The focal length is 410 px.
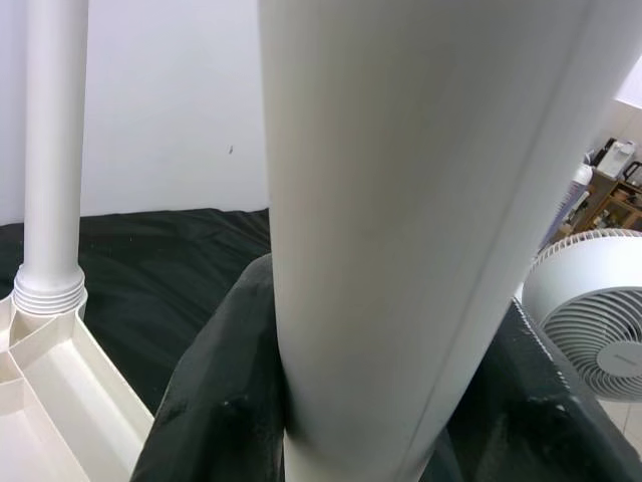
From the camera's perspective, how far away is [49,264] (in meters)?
0.376

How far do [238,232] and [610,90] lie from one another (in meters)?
0.662

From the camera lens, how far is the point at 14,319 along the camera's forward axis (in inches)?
14.99

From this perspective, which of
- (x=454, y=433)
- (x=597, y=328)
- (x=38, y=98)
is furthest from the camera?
(x=597, y=328)

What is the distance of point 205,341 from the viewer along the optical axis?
6.2 cm

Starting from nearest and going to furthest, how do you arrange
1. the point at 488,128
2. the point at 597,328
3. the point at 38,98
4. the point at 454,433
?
the point at 488,128, the point at 454,433, the point at 38,98, the point at 597,328

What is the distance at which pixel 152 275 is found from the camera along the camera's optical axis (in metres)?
0.537

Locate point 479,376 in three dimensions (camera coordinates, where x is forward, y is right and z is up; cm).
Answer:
(6.1, 2.3, -2.1)

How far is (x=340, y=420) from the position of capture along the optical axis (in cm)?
6.1

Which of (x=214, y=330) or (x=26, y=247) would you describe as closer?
(x=214, y=330)

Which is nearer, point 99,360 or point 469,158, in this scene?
point 469,158

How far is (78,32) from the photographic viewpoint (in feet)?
1.053

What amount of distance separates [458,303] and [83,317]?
1.584 feet

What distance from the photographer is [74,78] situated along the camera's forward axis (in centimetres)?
33.4

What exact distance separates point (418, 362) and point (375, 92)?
35 millimetres

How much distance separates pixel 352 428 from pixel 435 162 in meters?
0.041

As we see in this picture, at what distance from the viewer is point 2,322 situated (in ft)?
1.264

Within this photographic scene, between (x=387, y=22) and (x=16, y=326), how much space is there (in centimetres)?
46.6

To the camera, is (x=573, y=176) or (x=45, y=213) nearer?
(x=573, y=176)

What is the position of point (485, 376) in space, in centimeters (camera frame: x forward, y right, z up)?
(6.0, 2.4, -2.0)

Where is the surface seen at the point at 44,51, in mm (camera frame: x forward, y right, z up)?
(317, -219, 147)

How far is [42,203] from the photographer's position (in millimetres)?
360
